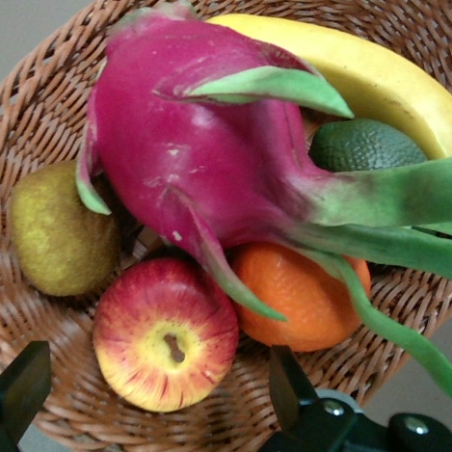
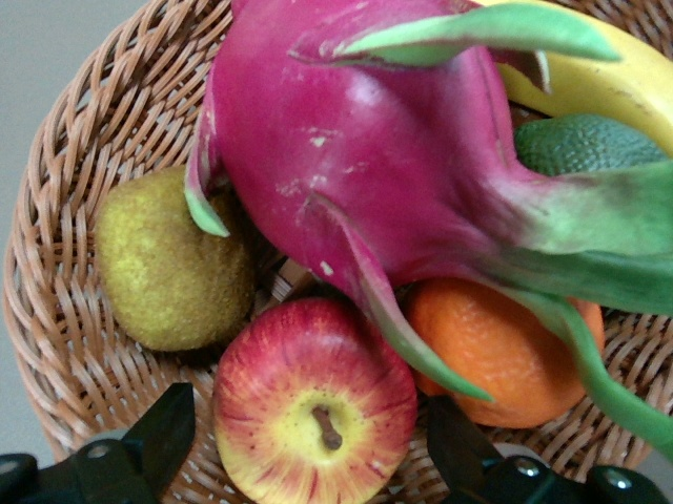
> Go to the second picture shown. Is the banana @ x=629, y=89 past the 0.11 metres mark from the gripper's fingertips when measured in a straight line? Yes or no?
Yes.
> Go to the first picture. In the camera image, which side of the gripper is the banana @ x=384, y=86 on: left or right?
Right.
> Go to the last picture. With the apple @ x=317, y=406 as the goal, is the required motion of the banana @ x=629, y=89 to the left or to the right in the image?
Left.
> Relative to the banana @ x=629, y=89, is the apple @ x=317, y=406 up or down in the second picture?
Down.
